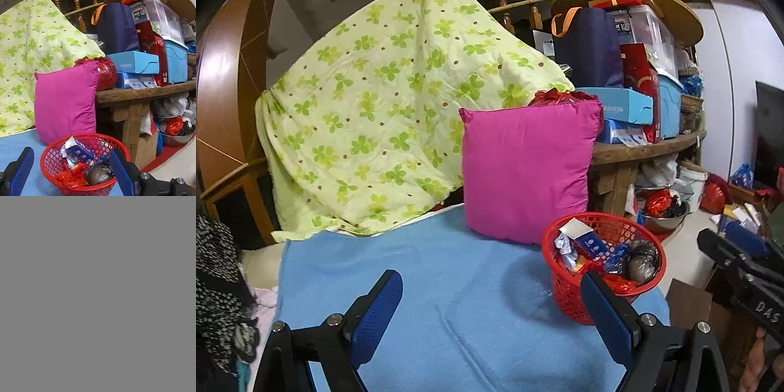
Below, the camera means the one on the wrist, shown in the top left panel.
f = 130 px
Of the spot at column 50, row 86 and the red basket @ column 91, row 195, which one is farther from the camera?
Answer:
Probably the spot at column 50, row 86.
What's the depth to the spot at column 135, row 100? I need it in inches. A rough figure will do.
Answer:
Somewhere near 26 in.
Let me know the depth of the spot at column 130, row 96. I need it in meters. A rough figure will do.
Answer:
0.60 m or so.
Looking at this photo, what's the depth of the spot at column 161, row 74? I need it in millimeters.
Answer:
About 747 mm.
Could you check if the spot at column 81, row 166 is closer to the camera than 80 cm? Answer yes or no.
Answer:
yes
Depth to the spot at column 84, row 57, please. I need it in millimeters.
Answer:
It's 649 mm away.
